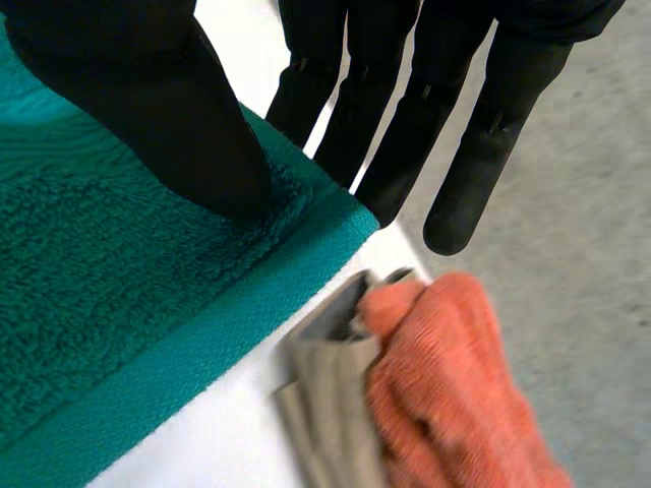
Where along the depth axis is point (x=274, y=43), counting from the camera in centimetres?

roughly 51.9 centimeters

Where along the depth axis is point (x=574, y=196), counting from the camera in centimetres?

roughly 48.0 centimeters

Where along the depth axis is point (x=624, y=341), counting from the camera in centimetres?

roughly 49.2 centimeters

Where along the depth axis is point (x=222, y=380), counting from the camera in centimetres?

roughly 21.4 centimeters

Where along the depth axis is point (x=611, y=196), counting from the camera in centimetres?

roughly 46.1 centimeters

